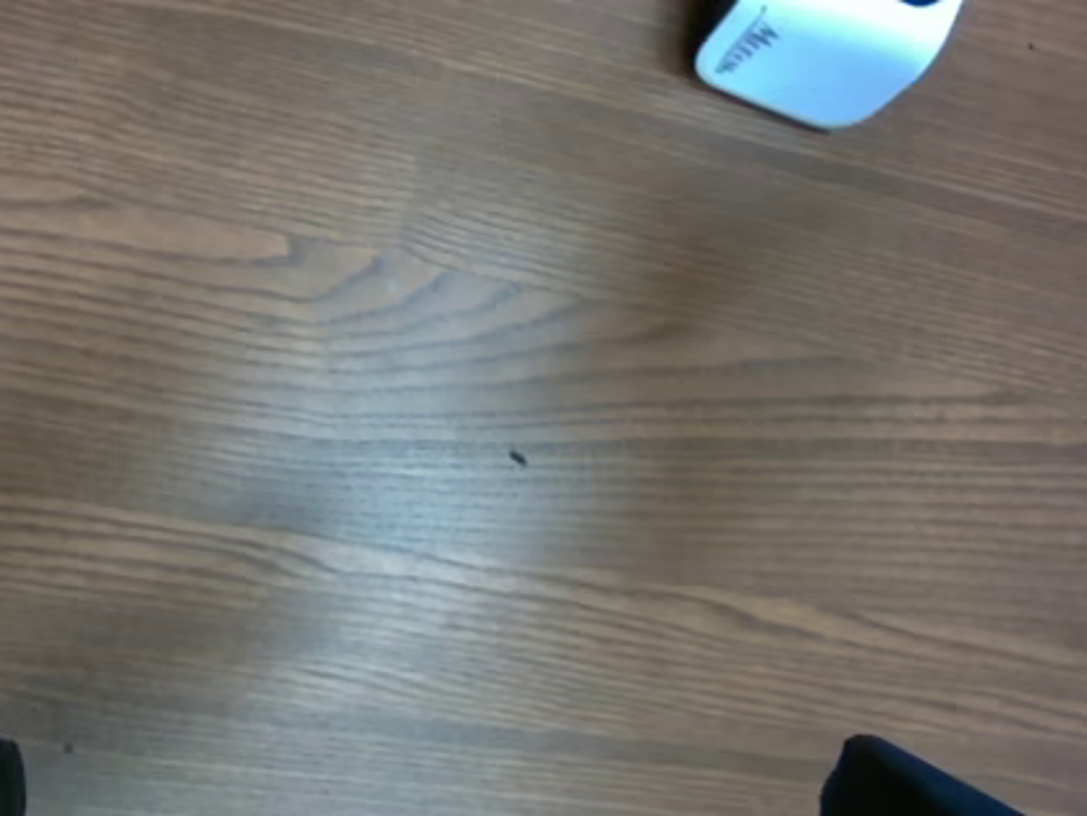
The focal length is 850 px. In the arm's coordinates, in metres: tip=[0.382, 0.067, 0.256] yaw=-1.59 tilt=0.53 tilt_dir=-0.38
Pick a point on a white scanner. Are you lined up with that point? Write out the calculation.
White scanner: at (816, 61)
Going straight down, the gripper lands at: (286, 576)
Error right in the picture ≈ 0.216 m
Error up in the picture ≈ 0.221 m
Picture right, in the arm's axes = (cos(yaw), sin(yaw)) = (cos(-1.59), sin(-1.59)) = (-0.019, -1.000)
Picture up, in the arm's axes = (-sin(yaw), cos(yaw)) = (1.000, -0.019)
Move = error right × picture right + error up × picture up = 0.216 × (-0.019, -1.000) + 0.221 × (1.000, -0.019) = (0.217, -0.220) m
Target = tip + move = (0.382, 0.067) + (0.217, -0.220) = (0.599, -0.153) m
Length of the move = √(0.217² + (-0.220)²) = 0.309 m
Lined up (within 0.02 m)? 0.309 ≥ 0.02, so no
